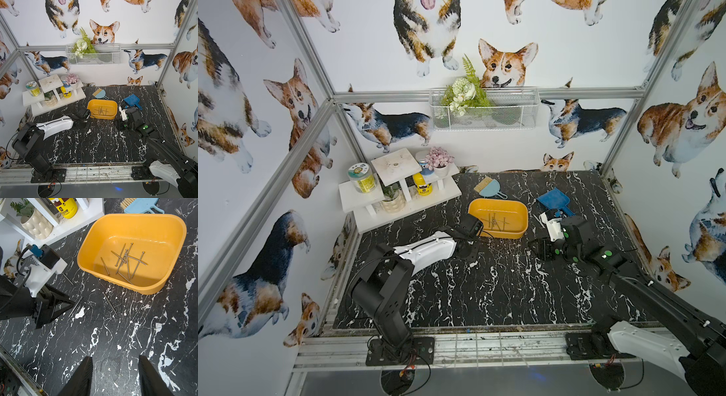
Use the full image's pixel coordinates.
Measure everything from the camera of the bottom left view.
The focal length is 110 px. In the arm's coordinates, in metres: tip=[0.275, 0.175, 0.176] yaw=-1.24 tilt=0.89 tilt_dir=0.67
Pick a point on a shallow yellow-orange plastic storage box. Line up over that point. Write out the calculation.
Shallow yellow-orange plastic storage box: pixel (176, 254)
Going straight down, the gripper lands at: (145, 350)
Offset right in the image ≈ 0.080 m
Offset up in the image ≈ 0.156 m
Image right, in the arm's axes = (cos(yaw), sin(yaw)) = (cos(-1.24), sin(-1.24)) = (0.325, -0.946)
Image up, in the arm's axes = (-sin(yaw), cos(yaw)) = (0.946, 0.325)
Move = offset right × image right + offset up × image up = 0.080 × (0.325, -0.946) + 0.156 × (0.946, 0.325) = (0.174, -0.025) m
New position = tip + move = (0.275, 0.175) + (0.174, -0.025) = (0.449, 0.150) m
Distance to move = √(0.174² + (-0.025)²) = 0.176 m
Lined up to begin with (within 0.02 m)? 0.176 ≥ 0.02, so no
